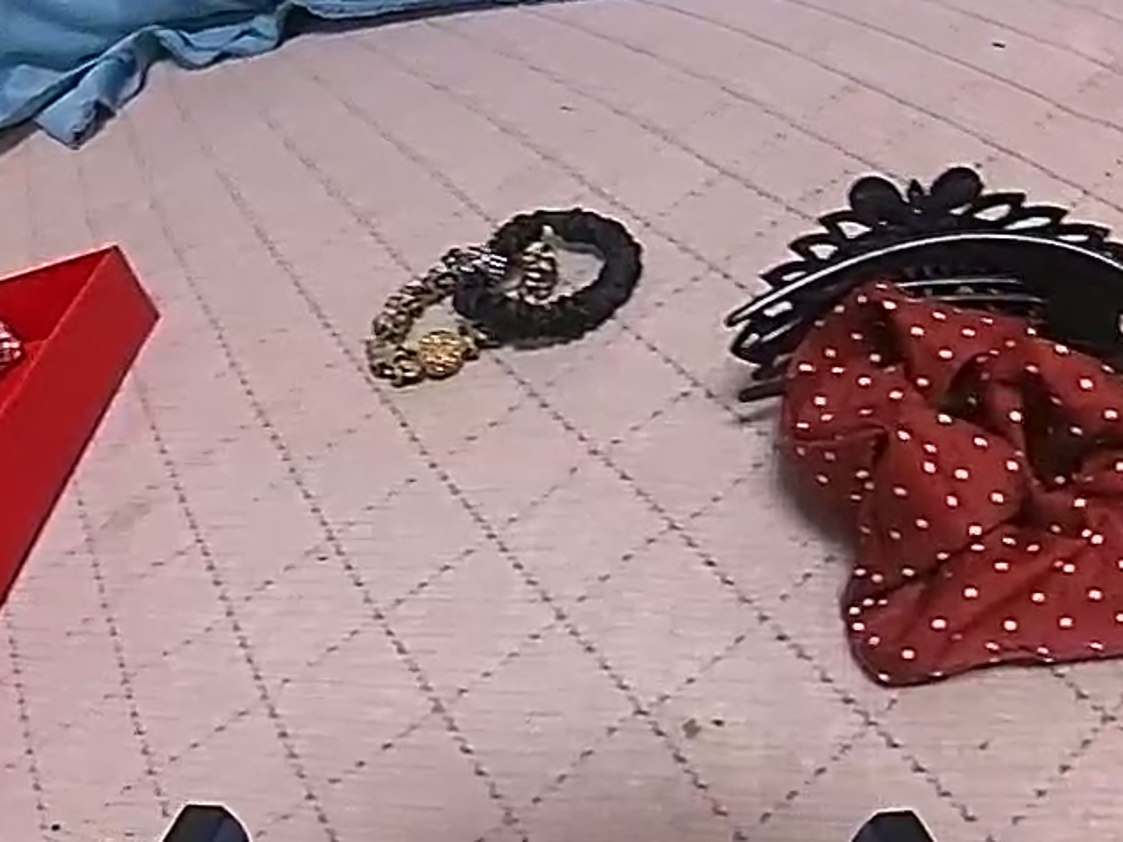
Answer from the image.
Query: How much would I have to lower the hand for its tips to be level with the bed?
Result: The drop is 0.06 metres.
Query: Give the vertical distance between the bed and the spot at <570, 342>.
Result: It's 0.00 metres up.
